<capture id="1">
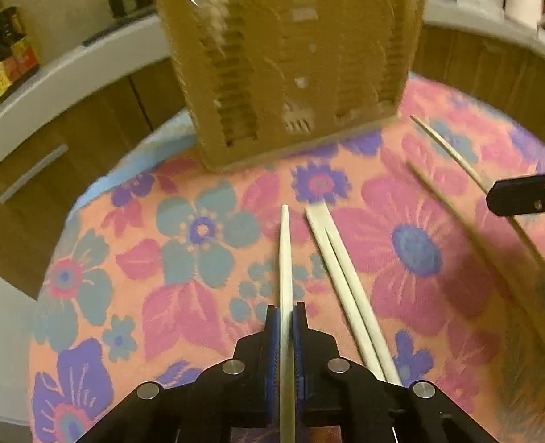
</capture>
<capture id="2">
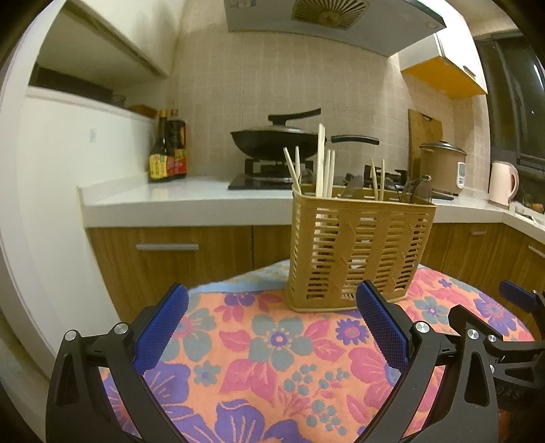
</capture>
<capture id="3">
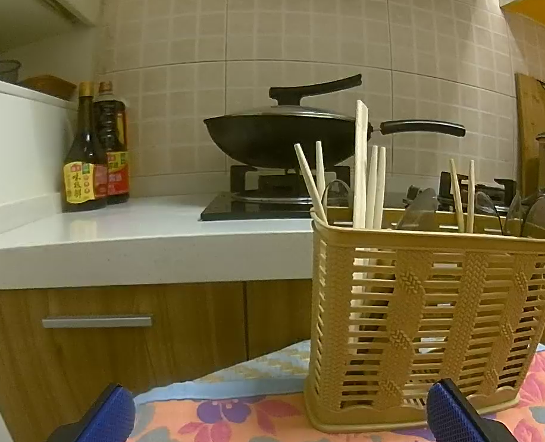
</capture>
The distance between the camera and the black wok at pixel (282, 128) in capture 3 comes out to 55.8 centimeters.
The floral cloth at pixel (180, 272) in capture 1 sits 15.6 centimeters from the camera.
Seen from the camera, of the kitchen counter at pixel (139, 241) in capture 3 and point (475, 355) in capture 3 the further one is the kitchen counter at pixel (139, 241) in capture 3.
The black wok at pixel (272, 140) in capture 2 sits 53.4 centimeters from the camera.
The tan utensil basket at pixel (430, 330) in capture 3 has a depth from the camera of 20.6 centimeters.
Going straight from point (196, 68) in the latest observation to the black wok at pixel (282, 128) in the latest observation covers 47.8 centimeters.
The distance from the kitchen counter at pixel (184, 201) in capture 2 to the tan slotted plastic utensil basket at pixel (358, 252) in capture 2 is 29.4 centimeters.
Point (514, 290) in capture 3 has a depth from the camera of 20.2 centimeters.
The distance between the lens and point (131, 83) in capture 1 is 26.6 centimeters.
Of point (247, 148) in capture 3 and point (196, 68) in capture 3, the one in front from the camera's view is point (247, 148) in capture 3.
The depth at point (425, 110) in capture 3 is 96.0 centimeters.
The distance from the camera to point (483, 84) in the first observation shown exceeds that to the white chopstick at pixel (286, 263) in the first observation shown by 37.8 centimeters.
